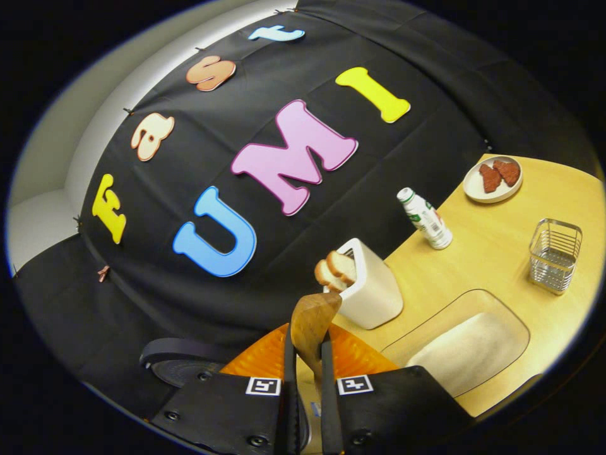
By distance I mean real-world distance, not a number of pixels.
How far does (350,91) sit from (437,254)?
2.221ft

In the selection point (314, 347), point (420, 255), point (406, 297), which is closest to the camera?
point (314, 347)

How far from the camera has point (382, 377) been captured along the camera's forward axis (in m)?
0.06

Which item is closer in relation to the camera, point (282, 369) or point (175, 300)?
point (282, 369)

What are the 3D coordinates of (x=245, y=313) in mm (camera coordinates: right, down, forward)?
(-242, 403, 744)

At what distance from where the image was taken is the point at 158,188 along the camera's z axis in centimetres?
64.7

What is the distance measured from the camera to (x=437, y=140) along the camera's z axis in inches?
23.22

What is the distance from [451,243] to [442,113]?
24.84 inches

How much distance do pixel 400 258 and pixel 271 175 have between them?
0.51 metres

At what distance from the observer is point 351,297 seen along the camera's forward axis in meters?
0.39

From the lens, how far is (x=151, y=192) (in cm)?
64.8

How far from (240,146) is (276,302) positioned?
2.216 feet

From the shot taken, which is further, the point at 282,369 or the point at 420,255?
the point at 420,255

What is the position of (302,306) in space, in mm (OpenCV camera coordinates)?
(0, 56, 117)

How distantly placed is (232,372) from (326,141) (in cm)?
68.3

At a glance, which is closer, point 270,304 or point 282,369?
point 282,369

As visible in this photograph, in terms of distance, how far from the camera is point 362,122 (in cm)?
59.0

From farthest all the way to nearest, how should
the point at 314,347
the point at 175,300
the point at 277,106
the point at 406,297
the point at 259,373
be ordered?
the point at 175,300 > the point at 277,106 > the point at 406,297 > the point at 314,347 > the point at 259,373

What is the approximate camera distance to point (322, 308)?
0.11 metres

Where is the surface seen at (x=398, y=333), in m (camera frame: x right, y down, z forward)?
(0.215, 0.272, 0.360)

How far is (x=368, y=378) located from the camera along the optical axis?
2.32 inches

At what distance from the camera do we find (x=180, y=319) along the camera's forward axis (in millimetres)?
679

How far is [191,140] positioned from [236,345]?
984 mm
